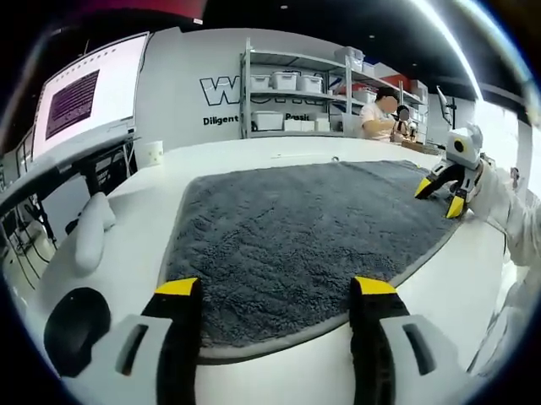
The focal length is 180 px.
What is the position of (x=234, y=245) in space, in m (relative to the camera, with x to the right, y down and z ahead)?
(-0.037, 0.039, 0.160)

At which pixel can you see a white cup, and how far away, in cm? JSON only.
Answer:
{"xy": [152, 152], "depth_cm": 50.1}

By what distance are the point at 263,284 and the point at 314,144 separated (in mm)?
742

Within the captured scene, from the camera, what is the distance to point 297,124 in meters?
2.344

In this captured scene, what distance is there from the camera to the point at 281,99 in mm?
2519

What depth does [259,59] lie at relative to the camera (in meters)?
1.870

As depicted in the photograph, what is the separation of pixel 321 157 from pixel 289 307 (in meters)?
0.472

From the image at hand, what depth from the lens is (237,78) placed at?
2.174 meters

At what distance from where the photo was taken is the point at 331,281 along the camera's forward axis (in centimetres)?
12.0

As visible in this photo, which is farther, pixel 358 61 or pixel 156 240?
pixel 358 61

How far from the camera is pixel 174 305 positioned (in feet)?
0.240

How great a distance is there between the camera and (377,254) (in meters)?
0.141

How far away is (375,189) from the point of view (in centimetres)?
27.9

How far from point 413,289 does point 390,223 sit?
101mm

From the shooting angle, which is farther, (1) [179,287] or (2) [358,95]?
(2) [358,95]

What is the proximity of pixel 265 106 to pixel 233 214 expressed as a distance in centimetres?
274.1

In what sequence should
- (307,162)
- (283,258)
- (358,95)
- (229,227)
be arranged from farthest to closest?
(358,95) > (307,162) > (229,227) > (283,258)

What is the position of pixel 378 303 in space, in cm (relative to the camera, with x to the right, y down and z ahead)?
(5.8, 5.6, 7.5)

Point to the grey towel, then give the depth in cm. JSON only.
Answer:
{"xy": [313, 235], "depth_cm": 17.2}
